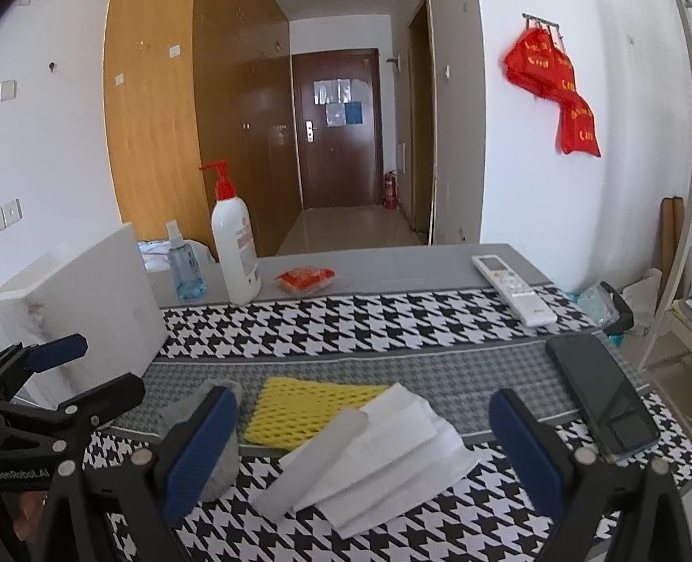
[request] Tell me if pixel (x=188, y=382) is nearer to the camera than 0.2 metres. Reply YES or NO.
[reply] NO
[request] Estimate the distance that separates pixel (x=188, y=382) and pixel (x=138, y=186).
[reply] 1.51 metres
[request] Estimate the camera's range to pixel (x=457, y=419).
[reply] 0.23 metres
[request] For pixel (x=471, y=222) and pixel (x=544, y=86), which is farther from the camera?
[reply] pixel (x=471, y=222)
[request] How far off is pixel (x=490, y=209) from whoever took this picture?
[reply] 1.25 metres
